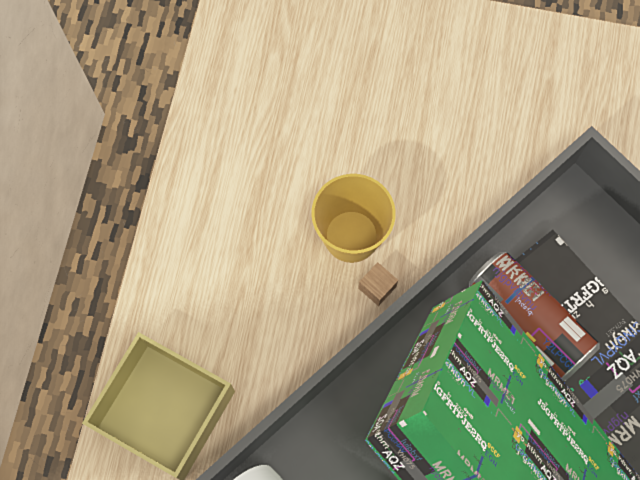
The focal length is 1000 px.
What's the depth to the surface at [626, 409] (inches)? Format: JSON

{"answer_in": 38.7}

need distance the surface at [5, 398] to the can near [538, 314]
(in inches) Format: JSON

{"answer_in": 37.0}

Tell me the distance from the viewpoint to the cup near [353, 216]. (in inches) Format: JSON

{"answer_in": 42.4}

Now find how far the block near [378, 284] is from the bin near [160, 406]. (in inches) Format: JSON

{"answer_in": 10.1}

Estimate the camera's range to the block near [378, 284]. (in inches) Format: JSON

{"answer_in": 40.5}

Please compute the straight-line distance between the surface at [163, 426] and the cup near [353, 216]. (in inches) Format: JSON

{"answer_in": 11.7}

